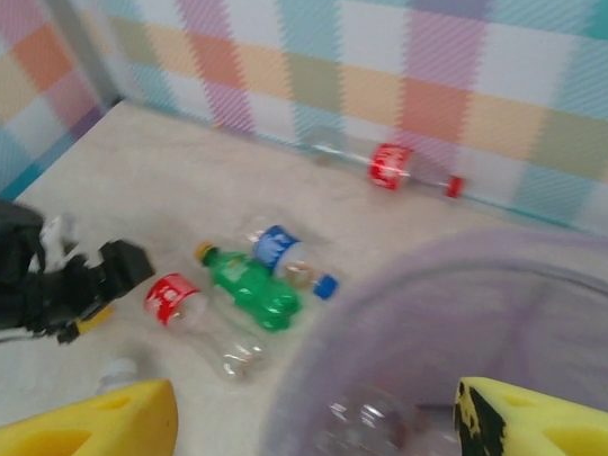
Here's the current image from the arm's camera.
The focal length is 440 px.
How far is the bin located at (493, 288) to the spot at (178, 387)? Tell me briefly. Best guess: 40.7 centimetres.
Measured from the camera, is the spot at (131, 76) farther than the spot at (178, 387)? Yes.
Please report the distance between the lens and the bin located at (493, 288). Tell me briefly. Its depth is about 25.7 centimetres.
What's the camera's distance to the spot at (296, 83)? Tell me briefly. 66.1 centimetres from the camera.
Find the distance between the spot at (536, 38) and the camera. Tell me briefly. It's about 45.3 centimetres away.
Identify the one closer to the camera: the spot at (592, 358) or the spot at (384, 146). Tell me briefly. Going with the spot at (592, 358).
